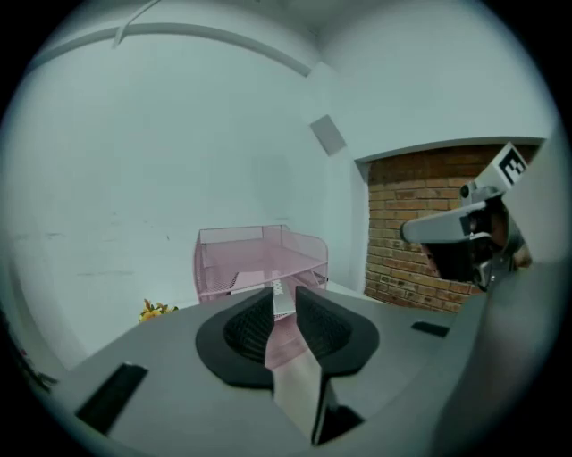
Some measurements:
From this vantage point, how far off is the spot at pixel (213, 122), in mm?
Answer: roughly 412 millimetres
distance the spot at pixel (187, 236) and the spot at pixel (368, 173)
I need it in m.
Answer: roughly 1.028 metres
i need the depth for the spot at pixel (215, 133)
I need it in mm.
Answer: roughly 425 millimetres
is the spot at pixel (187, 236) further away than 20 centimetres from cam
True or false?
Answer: true
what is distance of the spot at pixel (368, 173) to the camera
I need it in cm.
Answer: roughly 76.3 centimetres
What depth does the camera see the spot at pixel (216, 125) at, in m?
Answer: roughly 0.421 metres
